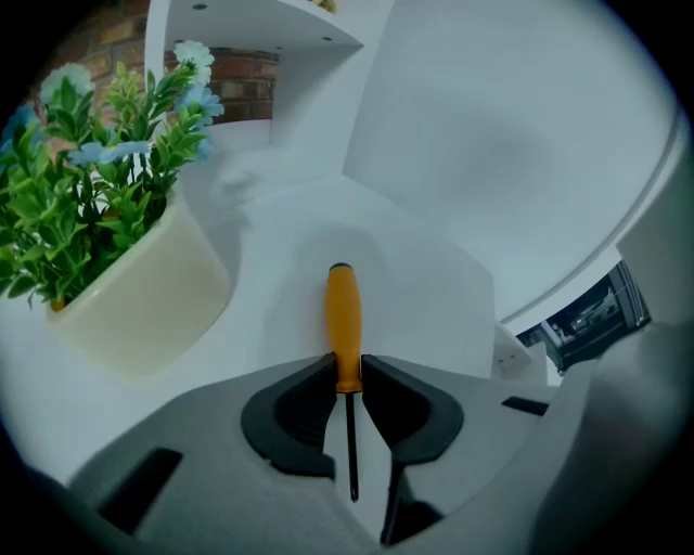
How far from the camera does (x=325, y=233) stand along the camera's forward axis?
0.18m

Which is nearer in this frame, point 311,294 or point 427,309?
point 311,294

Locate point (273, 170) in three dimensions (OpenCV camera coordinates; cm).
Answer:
(-12.8, -18.2, 24.6)

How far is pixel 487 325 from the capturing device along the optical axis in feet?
0.55

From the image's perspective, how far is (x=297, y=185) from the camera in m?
0.23

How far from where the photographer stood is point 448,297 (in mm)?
178

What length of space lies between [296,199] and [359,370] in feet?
0.71

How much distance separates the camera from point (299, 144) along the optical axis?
282mm

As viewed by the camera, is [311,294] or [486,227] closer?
[311,294]

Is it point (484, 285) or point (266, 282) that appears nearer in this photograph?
point (266, 282)

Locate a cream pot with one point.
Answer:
[154, 287]

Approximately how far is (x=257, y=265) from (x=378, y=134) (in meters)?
0.47

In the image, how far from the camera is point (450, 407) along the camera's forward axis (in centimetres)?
4.4

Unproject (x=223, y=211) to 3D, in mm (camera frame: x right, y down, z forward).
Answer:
(-145, -74, 161)

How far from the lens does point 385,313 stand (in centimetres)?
14.4

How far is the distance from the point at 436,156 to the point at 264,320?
47.8 cm

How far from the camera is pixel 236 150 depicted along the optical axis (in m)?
0.25

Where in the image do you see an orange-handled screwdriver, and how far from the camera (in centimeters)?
(344,321), 11.4 centimeters

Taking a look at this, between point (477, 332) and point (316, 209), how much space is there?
0.838 ft
